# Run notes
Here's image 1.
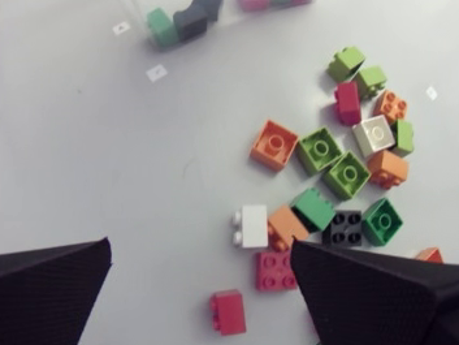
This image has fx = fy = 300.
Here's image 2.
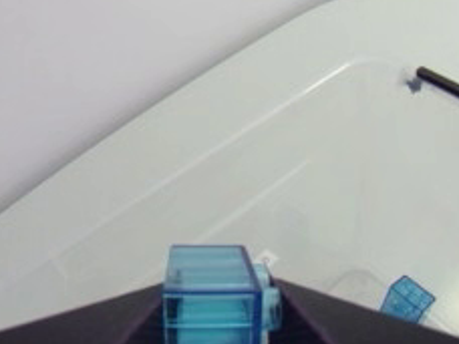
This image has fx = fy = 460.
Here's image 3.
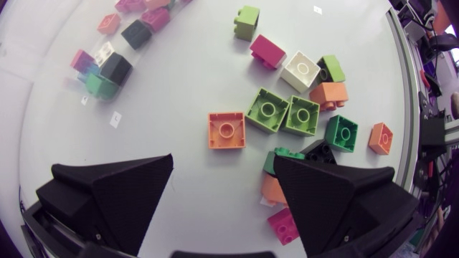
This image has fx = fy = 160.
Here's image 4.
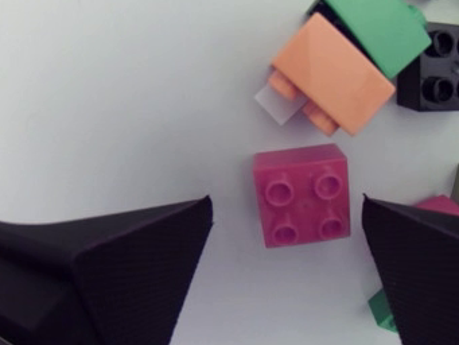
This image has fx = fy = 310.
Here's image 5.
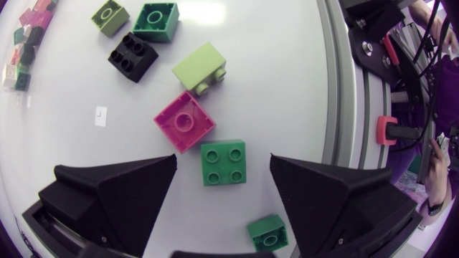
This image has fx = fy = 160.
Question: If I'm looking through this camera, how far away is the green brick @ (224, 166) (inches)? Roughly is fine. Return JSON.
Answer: {"answer_in": 4}

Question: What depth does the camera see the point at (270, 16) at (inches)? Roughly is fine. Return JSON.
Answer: {"answer_in": 5}

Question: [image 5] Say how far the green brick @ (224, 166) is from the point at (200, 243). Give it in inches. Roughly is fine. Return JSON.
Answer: {"answer_in": 4}

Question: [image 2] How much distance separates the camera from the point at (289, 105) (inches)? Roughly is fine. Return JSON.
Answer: {"answer_in": 9}

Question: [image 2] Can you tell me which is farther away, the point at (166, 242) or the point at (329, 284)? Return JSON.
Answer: {"answer": "point at (329, 284)"}

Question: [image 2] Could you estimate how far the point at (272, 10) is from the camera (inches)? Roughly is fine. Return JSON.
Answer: {"answer_in": 26}

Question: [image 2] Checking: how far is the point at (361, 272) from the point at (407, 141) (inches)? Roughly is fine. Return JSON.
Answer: {"answer_in": 5}

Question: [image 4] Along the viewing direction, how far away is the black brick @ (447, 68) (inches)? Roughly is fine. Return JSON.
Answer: {"answer_in": 3}

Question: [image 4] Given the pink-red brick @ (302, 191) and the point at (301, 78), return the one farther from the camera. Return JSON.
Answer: {"answer": "pink-red brick @ (302, 191)"}

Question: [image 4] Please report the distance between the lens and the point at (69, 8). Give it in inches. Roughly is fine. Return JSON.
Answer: {"answer_in": 4}

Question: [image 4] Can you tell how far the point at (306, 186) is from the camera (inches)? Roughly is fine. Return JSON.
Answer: {"answer_in": 4}

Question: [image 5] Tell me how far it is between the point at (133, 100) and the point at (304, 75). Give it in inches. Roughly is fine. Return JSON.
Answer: {"answer_in": 6}

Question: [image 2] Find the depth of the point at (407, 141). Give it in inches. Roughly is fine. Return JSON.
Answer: {"answer_in": 10}

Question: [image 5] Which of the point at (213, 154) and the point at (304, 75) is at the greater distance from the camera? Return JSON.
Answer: {"answer": "point at (304, 75)"}

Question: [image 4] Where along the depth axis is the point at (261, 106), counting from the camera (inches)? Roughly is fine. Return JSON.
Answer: {"answer_in": 4}

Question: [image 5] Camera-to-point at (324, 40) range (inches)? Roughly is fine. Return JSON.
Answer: {"answer_in": 6}

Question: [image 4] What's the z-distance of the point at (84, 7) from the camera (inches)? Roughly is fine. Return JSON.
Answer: {"answer_in": 4}

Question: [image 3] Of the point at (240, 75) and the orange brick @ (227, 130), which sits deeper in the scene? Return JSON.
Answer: {"answer": "point at (240, 75)"}

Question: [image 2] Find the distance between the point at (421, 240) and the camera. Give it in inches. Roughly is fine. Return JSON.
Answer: {"answer_in": 12}

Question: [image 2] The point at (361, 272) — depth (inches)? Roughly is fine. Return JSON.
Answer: {"answer_in": 14}

